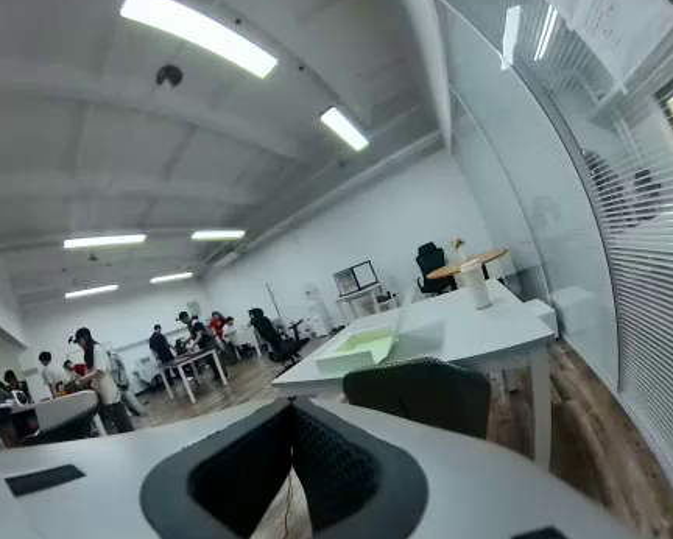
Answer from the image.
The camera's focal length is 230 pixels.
Pixel (285,218) and pixel (282,117): which of them is farther from the lens?
Answer: Pixel (285,218).
Compute the depth of pixel (371,271) in camera coordinates. No need to be exact. Spell it out.
Answer: Four hundred twenty-nine centimetres.
Give me the range from the camera to pixel (172,243). No need to be exact. Spell it out.
Answer: Four hundred eighty-eight centimetres.
